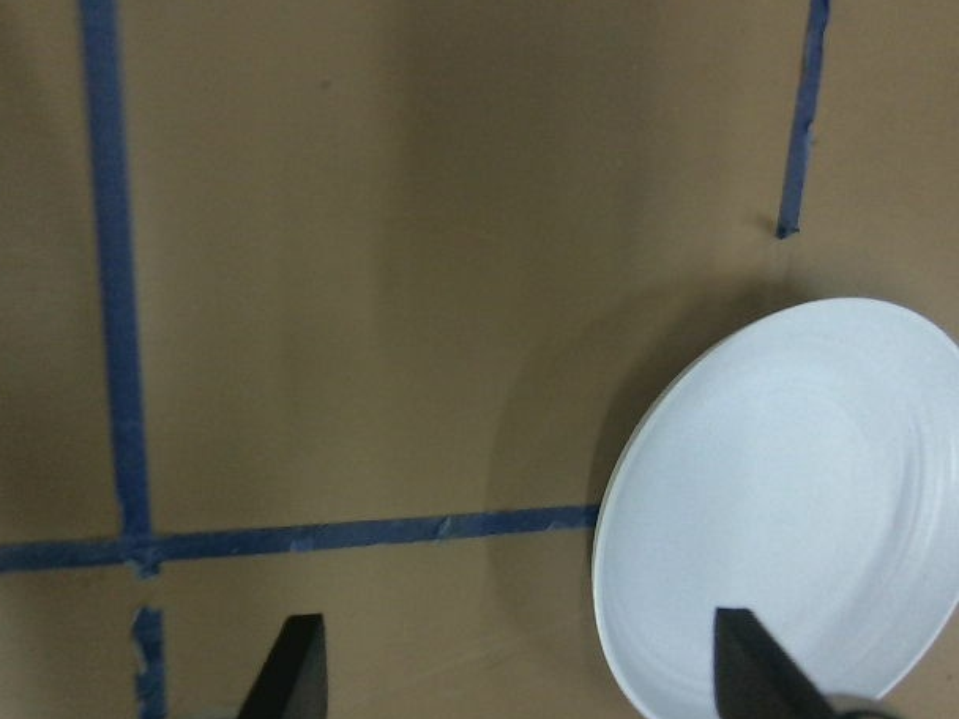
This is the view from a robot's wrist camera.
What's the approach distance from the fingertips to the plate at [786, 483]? 16.2 cm
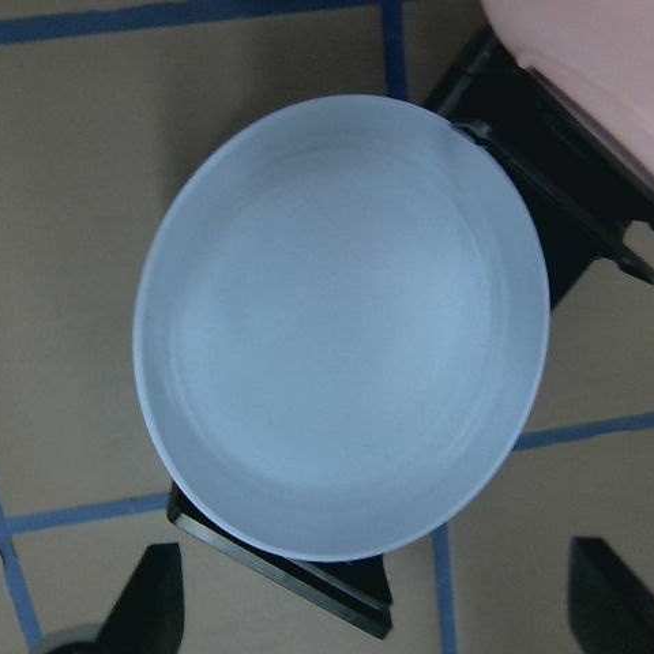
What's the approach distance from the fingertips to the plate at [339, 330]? 15.8 cm
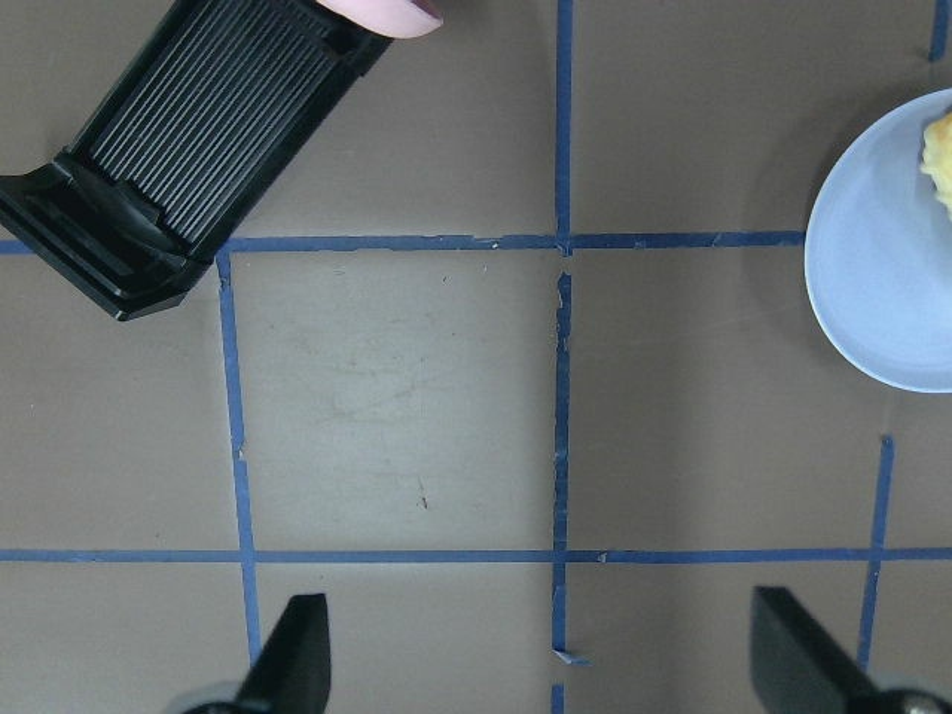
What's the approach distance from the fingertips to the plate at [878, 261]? 33.1 cm
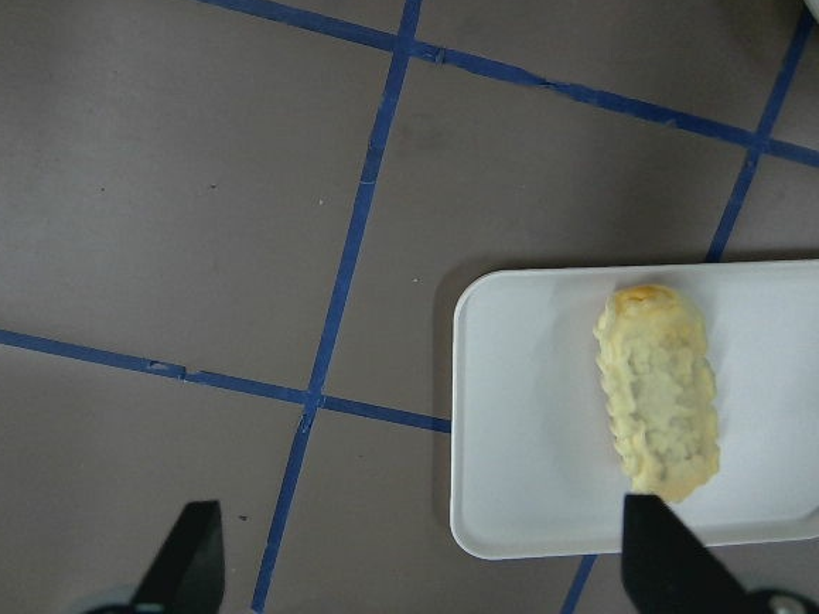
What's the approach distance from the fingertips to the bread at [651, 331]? 24.7 cm
